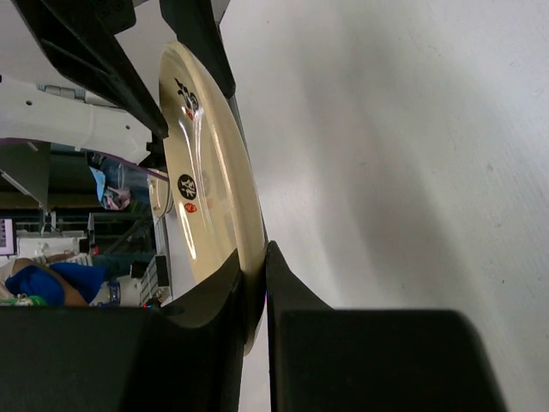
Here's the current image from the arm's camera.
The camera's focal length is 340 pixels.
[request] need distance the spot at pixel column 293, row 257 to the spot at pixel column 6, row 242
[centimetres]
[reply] approx. 310.7 centimetres
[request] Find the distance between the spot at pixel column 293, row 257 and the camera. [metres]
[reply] approx. 0.438 metres
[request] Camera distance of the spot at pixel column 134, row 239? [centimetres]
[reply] approx. 331.8 centimetres
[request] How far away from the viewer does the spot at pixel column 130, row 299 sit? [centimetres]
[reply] approx. 112.4 centimetres
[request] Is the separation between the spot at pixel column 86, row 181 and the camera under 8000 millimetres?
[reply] yes
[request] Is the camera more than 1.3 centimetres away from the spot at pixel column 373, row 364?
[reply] yes
